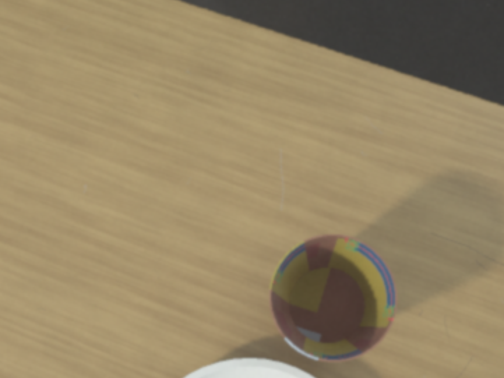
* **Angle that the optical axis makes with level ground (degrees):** 73°
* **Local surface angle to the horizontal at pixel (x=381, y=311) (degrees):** 82°
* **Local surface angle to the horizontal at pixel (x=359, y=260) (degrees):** 82°
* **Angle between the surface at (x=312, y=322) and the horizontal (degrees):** 0°
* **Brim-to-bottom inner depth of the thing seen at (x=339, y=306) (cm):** 6.0 cm
